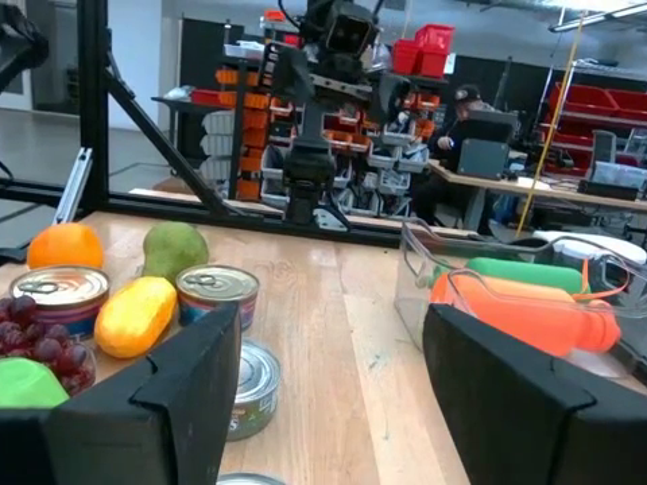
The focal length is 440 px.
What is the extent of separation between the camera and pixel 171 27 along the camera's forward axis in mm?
4586

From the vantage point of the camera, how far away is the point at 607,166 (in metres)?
2.505

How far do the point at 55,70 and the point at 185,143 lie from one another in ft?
7.370

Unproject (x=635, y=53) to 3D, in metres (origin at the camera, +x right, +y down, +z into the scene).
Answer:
(2.972, -1.813, 4.436)

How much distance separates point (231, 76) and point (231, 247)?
2.465 meters

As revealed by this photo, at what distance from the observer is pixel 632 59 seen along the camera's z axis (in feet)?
14.612

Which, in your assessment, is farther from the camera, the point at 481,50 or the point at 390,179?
the point at 481,50

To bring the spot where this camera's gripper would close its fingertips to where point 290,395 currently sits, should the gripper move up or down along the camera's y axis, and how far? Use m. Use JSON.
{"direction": "down", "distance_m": 0.107}

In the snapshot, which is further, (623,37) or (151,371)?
(623,37)

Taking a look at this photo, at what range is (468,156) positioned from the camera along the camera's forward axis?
94.46 inches

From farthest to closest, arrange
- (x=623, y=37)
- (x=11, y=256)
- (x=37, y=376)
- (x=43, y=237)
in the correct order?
(x=623, y=37)
(x=11, y=256)
(x=43, y=237)
(x=37, y=376)

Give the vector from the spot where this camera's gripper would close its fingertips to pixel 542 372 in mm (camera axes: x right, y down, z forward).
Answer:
(33, 1, -38)

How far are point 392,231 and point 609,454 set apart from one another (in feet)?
2.547

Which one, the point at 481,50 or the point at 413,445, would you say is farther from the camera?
the point at 481,50

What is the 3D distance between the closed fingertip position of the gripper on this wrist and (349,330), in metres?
0.378

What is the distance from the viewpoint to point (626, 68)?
175.71 inches

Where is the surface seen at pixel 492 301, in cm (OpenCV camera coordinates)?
(15.6, 5.4, 41.9)

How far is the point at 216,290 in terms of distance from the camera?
1.398 feet

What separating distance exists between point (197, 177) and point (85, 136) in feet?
0.626

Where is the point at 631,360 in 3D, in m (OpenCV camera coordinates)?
(0.319, 0.123, 0.479)

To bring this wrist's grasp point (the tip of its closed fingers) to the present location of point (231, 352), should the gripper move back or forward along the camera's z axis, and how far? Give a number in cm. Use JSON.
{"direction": "back", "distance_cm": 1.9}

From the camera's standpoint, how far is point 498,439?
0.076m

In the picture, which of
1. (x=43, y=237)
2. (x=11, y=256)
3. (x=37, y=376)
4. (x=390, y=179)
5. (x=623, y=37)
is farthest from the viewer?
(x=623, y=37)

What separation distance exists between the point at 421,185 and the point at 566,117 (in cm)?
219.4

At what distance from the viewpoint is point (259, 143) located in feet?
9.122

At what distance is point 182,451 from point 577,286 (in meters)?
0.567

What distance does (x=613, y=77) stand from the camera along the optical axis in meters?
4.447
